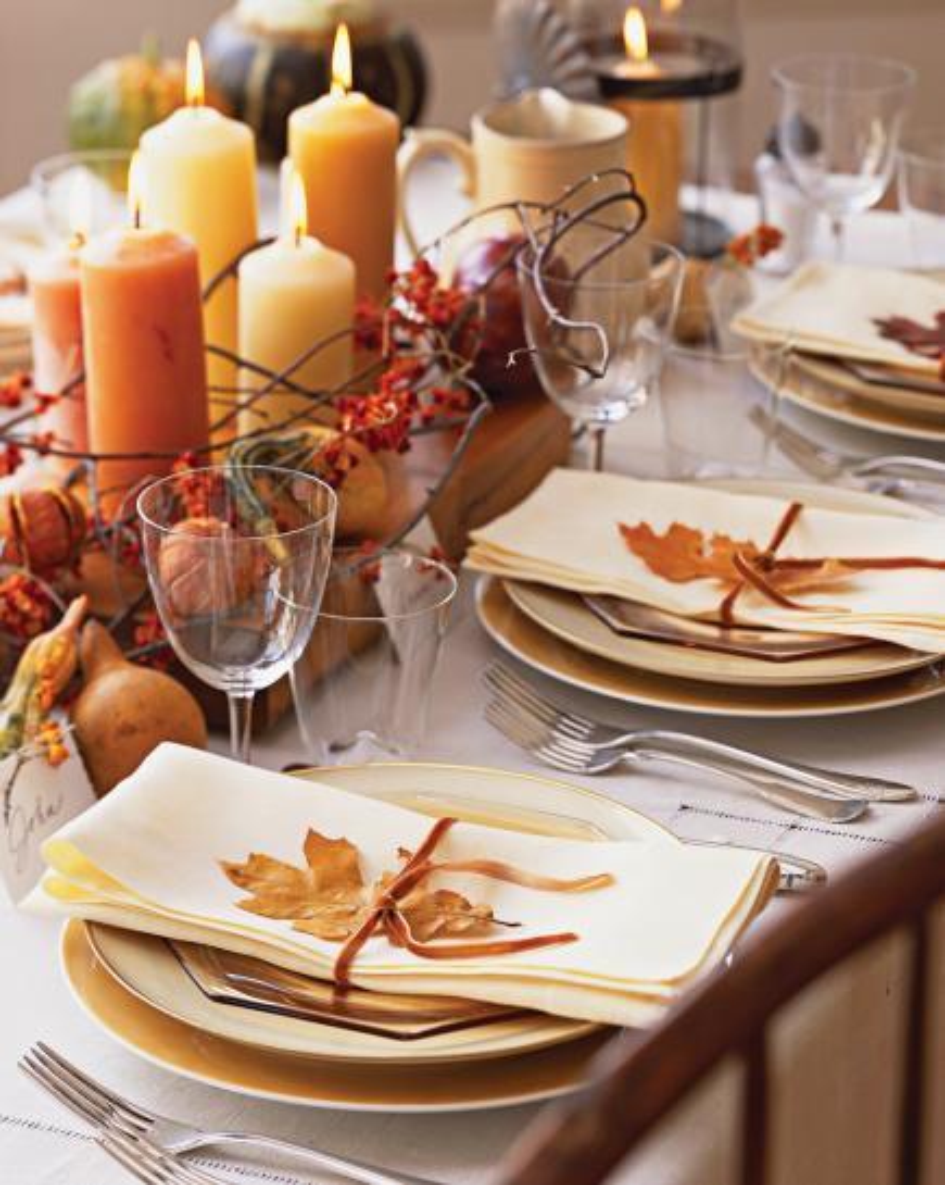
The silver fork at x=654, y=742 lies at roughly 133 cm from the camera.
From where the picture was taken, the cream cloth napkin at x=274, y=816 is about 119 cm away.
